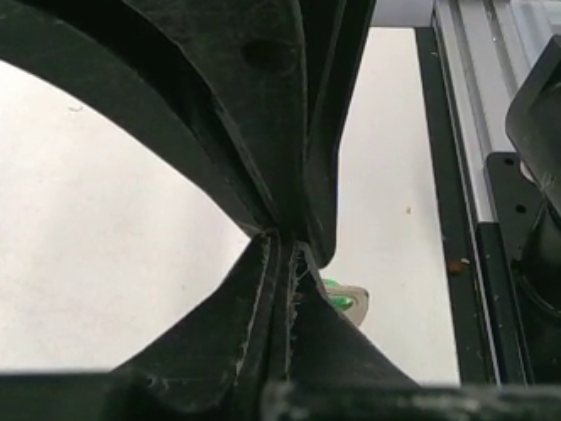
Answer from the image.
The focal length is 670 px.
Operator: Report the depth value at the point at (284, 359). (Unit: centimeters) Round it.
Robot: The point at (284, 359) sits about 8 centimeters away.
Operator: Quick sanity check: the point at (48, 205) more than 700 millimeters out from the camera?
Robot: Nope
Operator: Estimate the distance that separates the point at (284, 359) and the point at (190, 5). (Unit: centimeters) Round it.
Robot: They're about 5 centimeters apart.
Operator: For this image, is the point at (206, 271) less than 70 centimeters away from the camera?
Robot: Yep
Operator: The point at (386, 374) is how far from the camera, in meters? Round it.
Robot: It's 0.08 meters away.
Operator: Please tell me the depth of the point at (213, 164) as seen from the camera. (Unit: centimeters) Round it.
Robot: The point at (213, 164) sits about 13 centimeters away.
